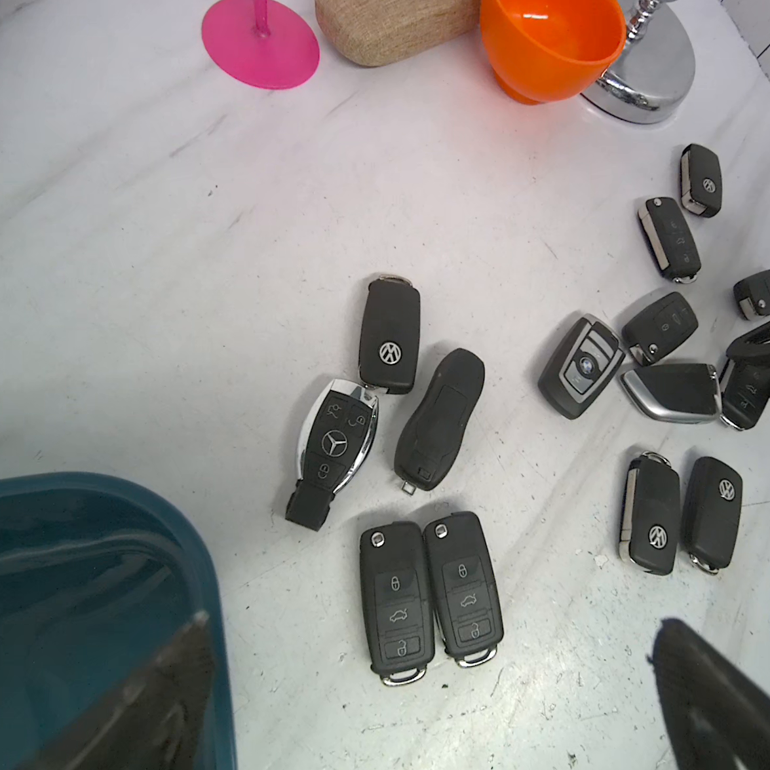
<question>left or right for the teal storage box at (x=58, y=483)</question>
<answer>left</answer>
<question>The teal storage box at (x=58, y=483) — how far ahead of the fingertips along the approach axis (cm)?</question>
<answer>5.2</answer>
